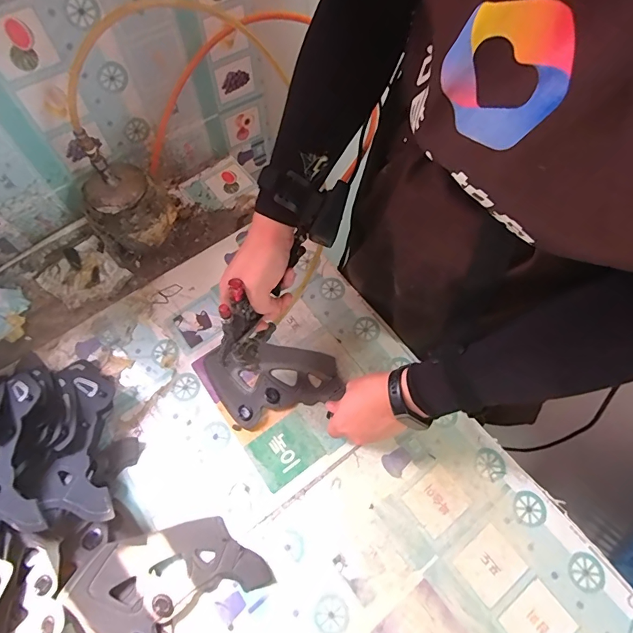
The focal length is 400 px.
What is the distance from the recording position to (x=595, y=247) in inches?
9.21

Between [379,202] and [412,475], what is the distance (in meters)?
0.344

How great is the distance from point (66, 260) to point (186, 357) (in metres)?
0.261

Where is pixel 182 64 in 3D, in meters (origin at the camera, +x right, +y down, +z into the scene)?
(-0.195, -0.365, 0.583)

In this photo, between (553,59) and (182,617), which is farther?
(182,617)

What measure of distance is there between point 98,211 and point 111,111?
153 millimetres

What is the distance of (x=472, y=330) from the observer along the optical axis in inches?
17.53

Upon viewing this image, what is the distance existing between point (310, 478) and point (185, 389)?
0.703 ft

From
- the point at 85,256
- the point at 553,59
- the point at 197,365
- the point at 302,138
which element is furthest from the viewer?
the point at 85,256

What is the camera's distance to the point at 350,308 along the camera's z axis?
61.5 centimetres

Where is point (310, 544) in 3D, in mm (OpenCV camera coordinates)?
(-8, 278, 488)

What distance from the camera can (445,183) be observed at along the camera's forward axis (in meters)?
0.367

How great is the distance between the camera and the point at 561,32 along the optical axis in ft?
0.632

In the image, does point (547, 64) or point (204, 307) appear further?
point (204, 307)

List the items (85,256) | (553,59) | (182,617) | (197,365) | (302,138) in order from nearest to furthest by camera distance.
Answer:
(553,59) → (302,138) → (182,617) → (197,365) → (85,256)

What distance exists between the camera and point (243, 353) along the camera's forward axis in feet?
1.579

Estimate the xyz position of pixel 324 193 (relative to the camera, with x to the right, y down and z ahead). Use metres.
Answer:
(0.009, -0.134, 0.435)

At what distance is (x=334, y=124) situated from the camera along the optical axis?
15.92 inches

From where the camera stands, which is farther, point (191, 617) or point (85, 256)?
point (85, 256)

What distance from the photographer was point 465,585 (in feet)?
1.540

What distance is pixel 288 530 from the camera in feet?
1.628

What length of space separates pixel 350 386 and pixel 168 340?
0.294 m

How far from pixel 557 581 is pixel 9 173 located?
87.7 cm
